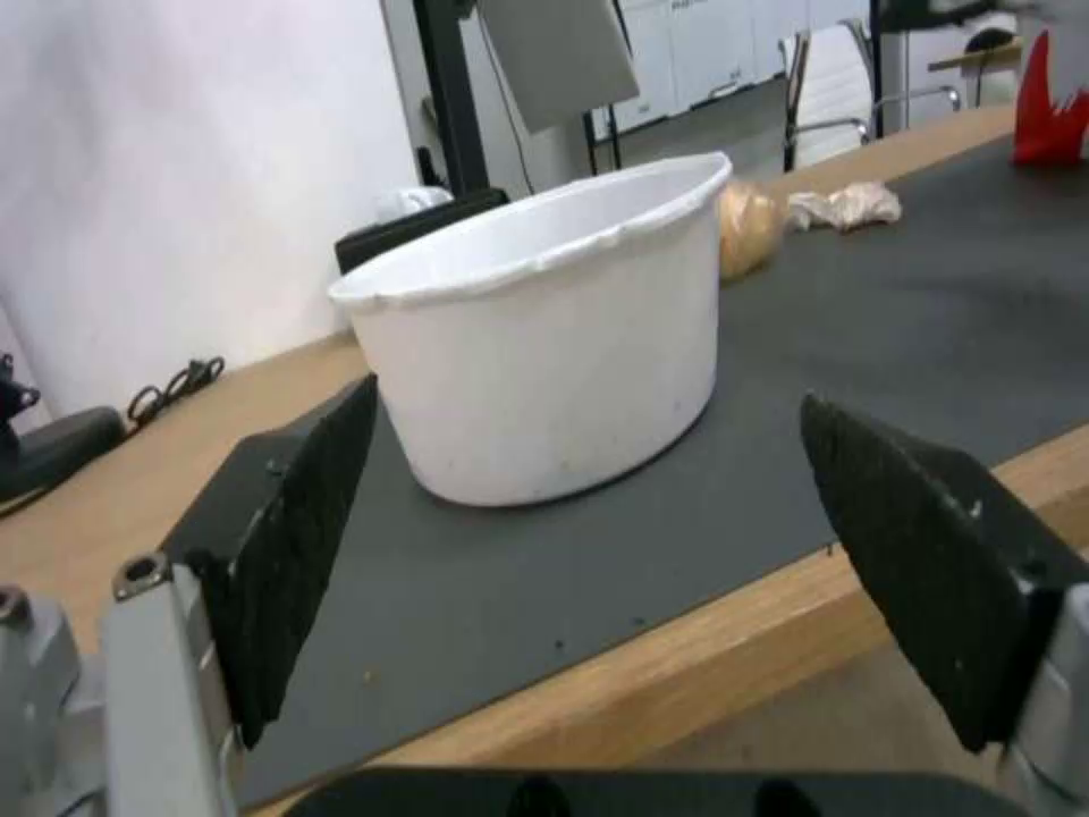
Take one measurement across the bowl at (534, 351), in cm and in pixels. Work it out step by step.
True size ~ 17.8 cm
Edges: (386, 405), (718, 284)
Apparent size = sqrt((718 - 386)**2 + (405 - 284)**2) = 353 px
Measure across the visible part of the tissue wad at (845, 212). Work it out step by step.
True size ~ 3.6 cm
Edges: (841, 188), (848, 229)
Apparent size = sqrt((848 - 841)**2 + (229 - 188)**2) = 42 px
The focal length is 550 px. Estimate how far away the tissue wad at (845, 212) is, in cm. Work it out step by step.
Depth = focal length * true size / apparent size = 550 * 3.6 / 42 = 47.1 cm
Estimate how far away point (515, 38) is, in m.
1.82
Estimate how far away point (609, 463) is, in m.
0.27
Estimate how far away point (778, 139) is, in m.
3.19
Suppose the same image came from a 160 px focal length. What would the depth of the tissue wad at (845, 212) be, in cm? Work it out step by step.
Depth = focal length * true size / apparent size = 160 * 3.6 / 42 = 13.7 cm
